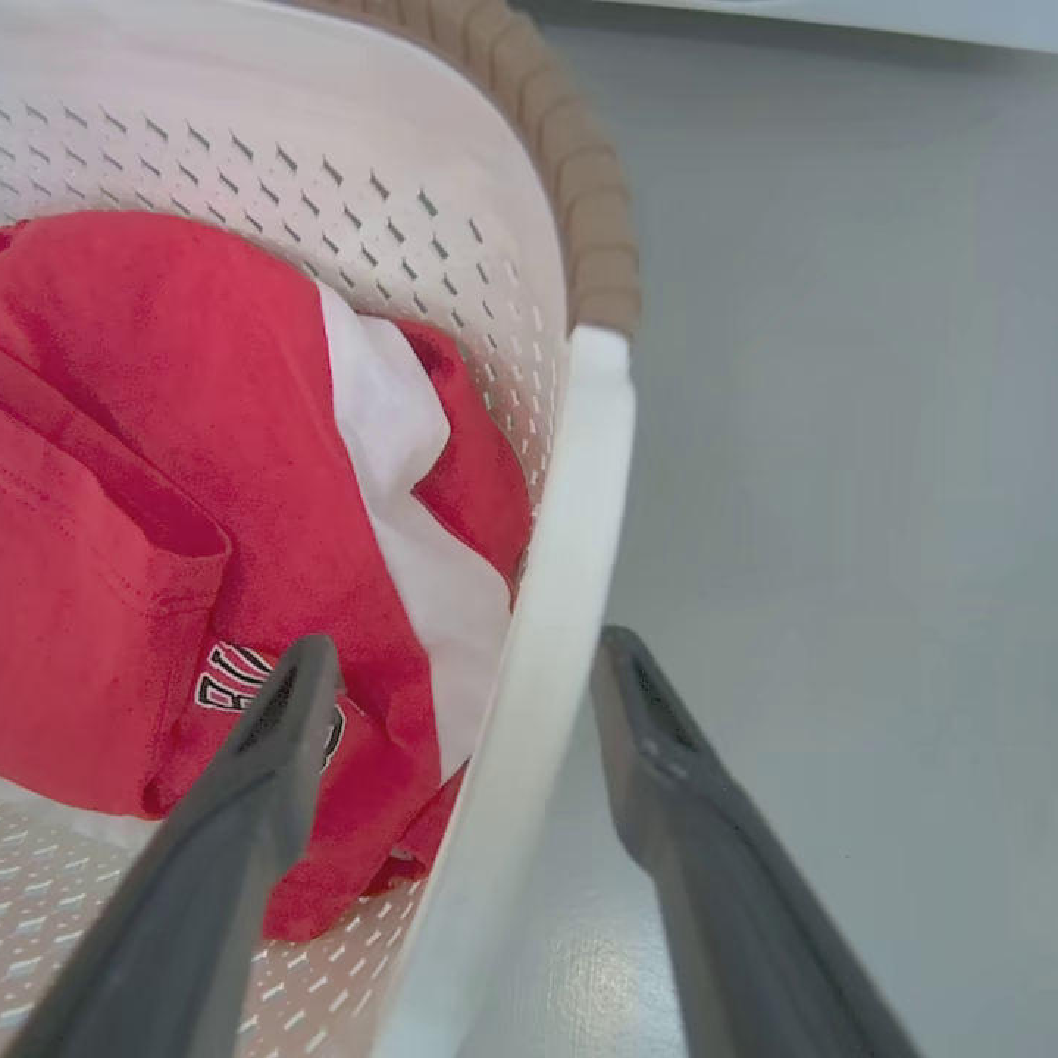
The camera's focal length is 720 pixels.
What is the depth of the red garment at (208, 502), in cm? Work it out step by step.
Real size ≈ 15.5 cm
Edges: (63, 801), (314, 287)
Apparent size = sqrt((314 - 63)^2 + (801 - 287)^2) = 572 px
Distance = focal length * real size / apparent size = 720 * 15.5 / 572 = 19.5 cm
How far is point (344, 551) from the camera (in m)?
0.181
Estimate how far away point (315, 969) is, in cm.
17.8
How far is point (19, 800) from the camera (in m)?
0.229
